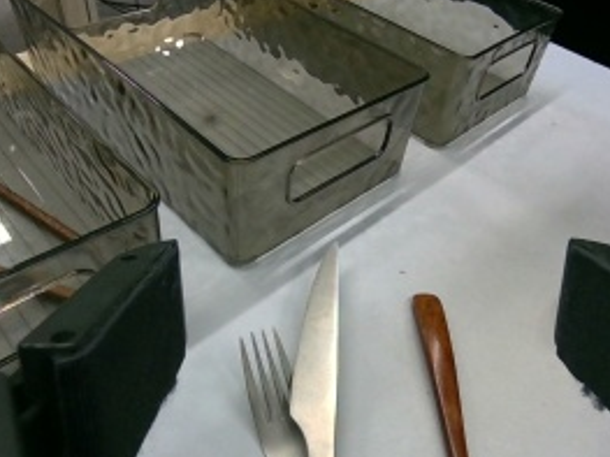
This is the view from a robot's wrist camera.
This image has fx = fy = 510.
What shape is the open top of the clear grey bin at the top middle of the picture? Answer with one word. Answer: Rectangular
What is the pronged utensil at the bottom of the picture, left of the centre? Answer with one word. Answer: Fork
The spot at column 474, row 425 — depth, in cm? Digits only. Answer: 23.1
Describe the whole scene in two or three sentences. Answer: A metal fork, a metal knife and a brown wooden utensil lie on a white surface, between the dark gripper fingers at the left and right edges. Behind them and to the left are see-through smoky grey bins with textured sides, and the bin on the left has thin brown items in it.
